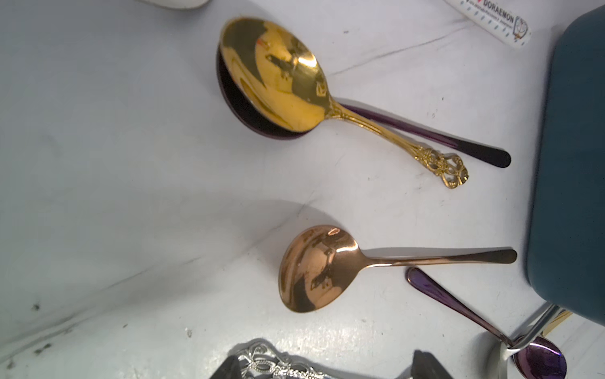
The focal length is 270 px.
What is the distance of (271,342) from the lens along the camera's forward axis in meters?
0.135

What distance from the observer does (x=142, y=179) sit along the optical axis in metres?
0.109

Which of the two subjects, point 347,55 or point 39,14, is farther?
point 347,55

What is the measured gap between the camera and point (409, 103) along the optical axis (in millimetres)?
159

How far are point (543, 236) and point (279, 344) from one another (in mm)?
221

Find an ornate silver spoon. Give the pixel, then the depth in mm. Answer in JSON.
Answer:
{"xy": [298, 375], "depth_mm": 140}

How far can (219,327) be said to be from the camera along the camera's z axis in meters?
0.124

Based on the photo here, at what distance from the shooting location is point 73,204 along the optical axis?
102mm

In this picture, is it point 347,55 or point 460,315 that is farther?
point 460,315

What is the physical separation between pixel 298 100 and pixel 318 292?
0.083 m

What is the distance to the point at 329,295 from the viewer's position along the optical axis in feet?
0.442

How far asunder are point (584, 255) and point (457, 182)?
0.107 metres

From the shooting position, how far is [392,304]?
0.165 metres

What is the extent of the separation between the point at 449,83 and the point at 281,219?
0.134m

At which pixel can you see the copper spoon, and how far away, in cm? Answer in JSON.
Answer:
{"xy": [319, 266], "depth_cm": 12.8}

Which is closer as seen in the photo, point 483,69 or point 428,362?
point 428,362

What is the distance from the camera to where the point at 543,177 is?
20.8 centimetres

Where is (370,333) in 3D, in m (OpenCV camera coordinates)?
(0.042, 0.083, 0.160)

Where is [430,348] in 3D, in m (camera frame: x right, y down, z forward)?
(0.093, 0.108, 0.183)
